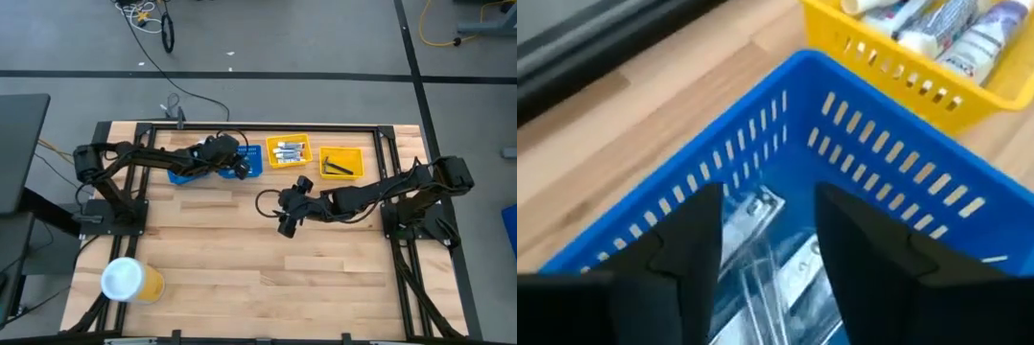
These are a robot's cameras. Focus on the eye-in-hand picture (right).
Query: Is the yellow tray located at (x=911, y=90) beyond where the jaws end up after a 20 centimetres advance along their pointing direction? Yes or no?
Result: no
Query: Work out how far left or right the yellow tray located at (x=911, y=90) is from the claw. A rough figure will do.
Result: About 7 centimetres right.
